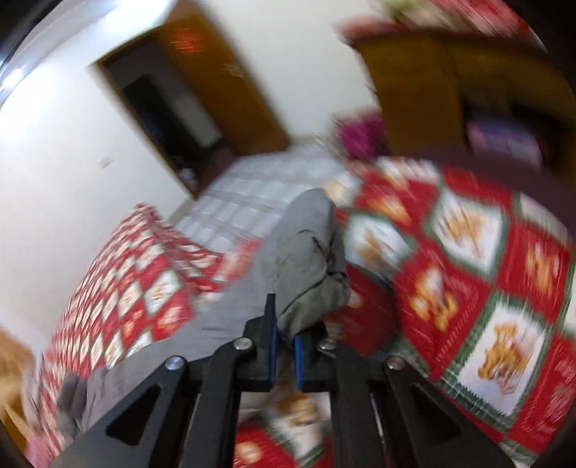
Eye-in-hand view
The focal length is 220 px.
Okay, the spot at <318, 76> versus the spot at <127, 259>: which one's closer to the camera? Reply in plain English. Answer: Measured from the camera, the closer of the spot at <318, 76> and the spot at <127, 259> is the spot at <127, 259>.
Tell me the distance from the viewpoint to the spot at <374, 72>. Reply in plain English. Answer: The distance from the camera to the spot at <374, 72> comes out to 48.0 cm.
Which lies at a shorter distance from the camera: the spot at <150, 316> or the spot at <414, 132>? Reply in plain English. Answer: Looking at the spot at <150, 316> and the spot at <414, 132>, the camera sits closer to the spot at <150, 316>.
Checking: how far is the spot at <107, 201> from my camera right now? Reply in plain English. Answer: The estimated depth of the spot at <107, 201> from the camera is 157.6 cm.
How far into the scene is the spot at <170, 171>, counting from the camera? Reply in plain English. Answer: The range from the camera to the spot at <170, 171> is 193.3 cm.
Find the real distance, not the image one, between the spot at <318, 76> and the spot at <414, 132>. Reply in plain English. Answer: The straight-line distance between the spot at <318, 76> and the spot at <414, 132> is 91.8 cm.
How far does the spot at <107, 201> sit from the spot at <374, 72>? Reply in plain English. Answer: The distance of the spot at <374, 72> from the spot at <107, 201> is about 222.2 cm.
